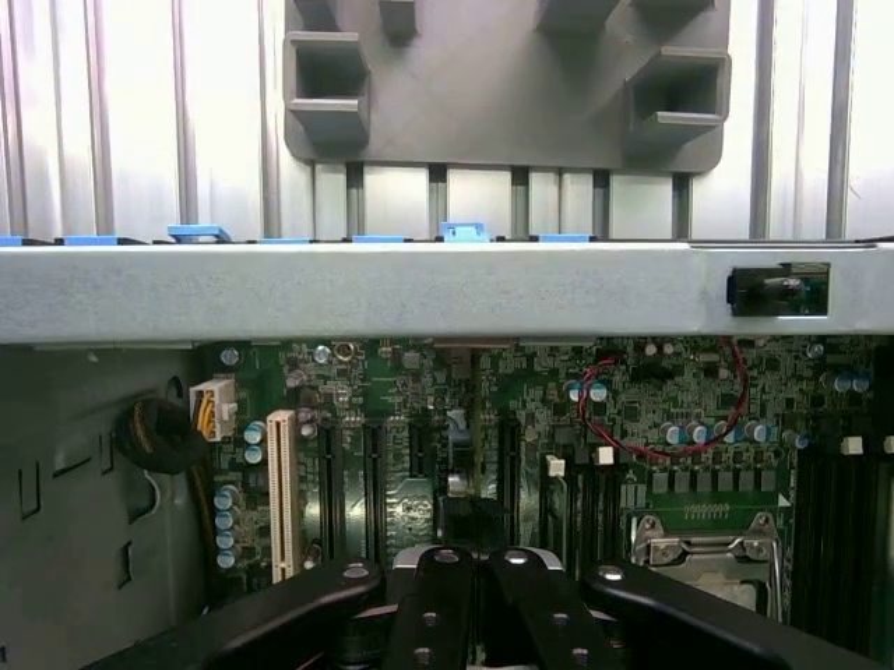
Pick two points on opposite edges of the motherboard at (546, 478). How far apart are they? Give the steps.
Real span ≈ 27.4 cm
Edges: (215, 478), (796, 478)
Span in the image = 796 − 215 = 581 px
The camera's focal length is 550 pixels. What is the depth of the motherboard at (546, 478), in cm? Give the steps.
Distance from the camera = focal length × real span / span in the image = 550 × 27.4 / 581 = 25.9 cm
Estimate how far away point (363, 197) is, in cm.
26.6
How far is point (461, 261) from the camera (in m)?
0.10
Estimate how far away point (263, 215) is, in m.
0.26
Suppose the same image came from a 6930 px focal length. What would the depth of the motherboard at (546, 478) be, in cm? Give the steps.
Distance from the camera = focal length × real span / span in the image = 6930 × 27.4 / 581 = 326.8 cm
